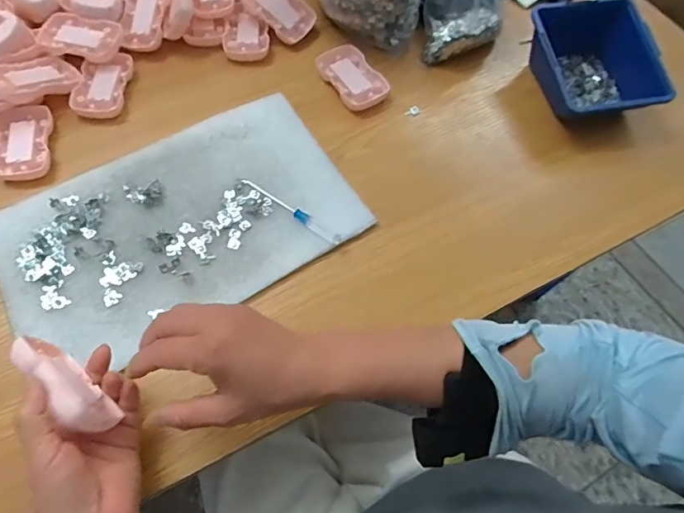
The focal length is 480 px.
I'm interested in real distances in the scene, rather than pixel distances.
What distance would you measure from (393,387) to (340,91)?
355 millimetres

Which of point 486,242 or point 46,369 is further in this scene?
point 486,242

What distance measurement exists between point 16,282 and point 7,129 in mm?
179

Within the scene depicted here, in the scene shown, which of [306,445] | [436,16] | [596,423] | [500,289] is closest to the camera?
[596,423]

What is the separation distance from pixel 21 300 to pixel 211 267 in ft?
0.55

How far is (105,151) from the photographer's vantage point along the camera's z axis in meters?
0.50

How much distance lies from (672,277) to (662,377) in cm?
113.4

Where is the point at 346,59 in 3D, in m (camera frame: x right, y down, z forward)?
(0.004, -0.230, 0.556)

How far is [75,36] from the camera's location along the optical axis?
1.699 feet

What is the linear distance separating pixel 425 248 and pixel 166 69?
1.195ft

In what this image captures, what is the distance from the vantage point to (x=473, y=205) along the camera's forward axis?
0.50m

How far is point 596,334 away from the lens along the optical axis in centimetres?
31.7

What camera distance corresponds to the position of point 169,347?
0.30 metres

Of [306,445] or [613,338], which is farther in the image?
[306,445]

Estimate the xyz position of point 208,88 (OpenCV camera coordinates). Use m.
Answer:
(-0.156, -0.195, 0.546)

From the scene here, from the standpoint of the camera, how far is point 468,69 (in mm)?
583

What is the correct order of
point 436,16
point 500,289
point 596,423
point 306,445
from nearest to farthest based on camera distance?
1. point 596,423
2. point 500,289
3. point 306,445
4. point 436,16

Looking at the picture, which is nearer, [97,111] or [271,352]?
[271,352]

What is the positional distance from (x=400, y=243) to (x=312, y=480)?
0.26 m

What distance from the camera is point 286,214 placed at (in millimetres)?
468

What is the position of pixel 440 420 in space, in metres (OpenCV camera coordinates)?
(0.071, 0.118, 0.354)

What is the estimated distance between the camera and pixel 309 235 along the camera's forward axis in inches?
18.12

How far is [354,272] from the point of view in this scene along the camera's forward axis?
1.500 ft
